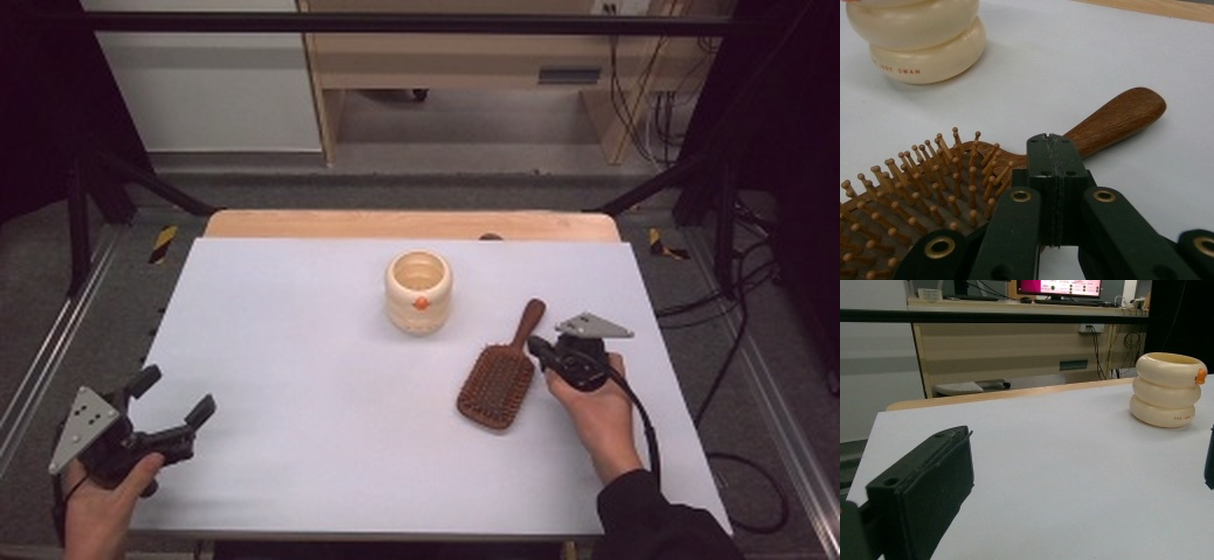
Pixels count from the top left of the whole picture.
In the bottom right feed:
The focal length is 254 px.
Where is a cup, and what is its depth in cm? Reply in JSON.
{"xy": [1166, 390], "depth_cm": 36.2}
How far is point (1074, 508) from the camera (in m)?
0.233
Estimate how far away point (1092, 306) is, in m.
1.739
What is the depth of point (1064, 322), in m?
1.210
